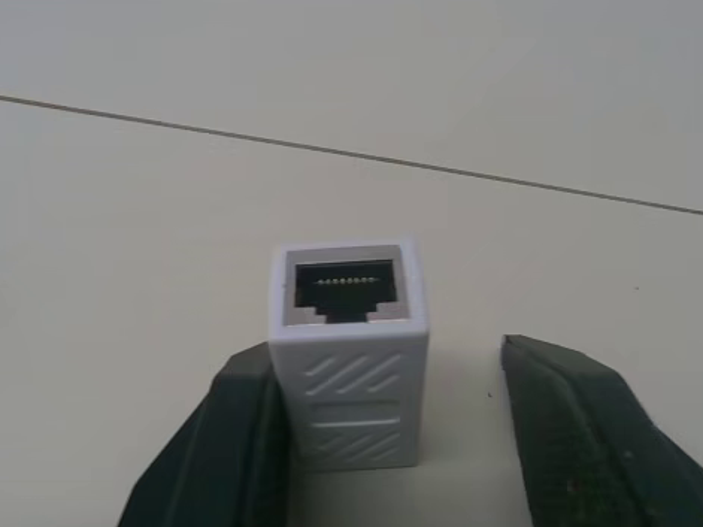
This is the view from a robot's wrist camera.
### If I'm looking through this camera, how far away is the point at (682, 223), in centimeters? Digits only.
12.5

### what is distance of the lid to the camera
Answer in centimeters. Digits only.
no lid in this image

